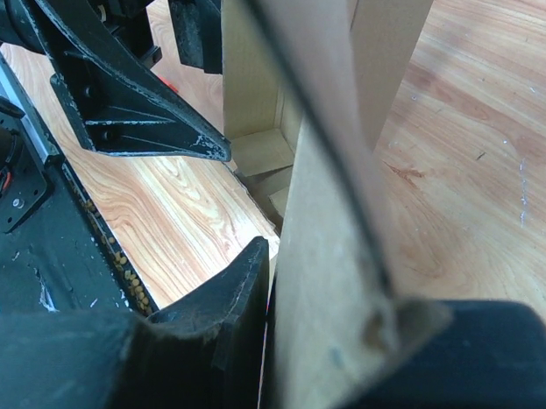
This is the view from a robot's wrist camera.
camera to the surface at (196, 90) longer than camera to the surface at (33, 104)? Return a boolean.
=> False
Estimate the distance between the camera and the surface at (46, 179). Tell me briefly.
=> Somewhere near 40.4cm.
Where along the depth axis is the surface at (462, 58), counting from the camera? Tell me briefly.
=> Roughly 26.2cm.
